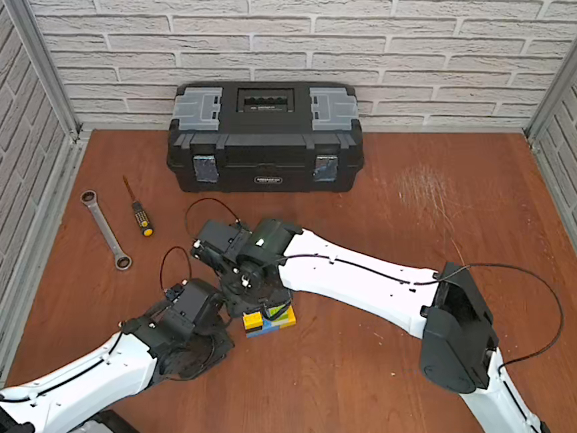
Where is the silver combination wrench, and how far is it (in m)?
(121, 261), 0.986 m
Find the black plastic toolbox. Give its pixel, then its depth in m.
(224, 137), 0.970 m
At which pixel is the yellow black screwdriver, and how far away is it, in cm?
(141, 218), 102.5 cm
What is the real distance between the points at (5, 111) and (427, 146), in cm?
95.1
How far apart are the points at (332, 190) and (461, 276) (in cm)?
58.5
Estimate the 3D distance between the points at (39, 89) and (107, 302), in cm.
52.7
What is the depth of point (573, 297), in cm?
95.1
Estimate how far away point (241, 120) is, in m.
1.009
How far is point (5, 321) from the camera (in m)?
0.963
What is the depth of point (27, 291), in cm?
96.9
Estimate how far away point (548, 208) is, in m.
1.085
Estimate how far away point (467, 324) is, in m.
0.548
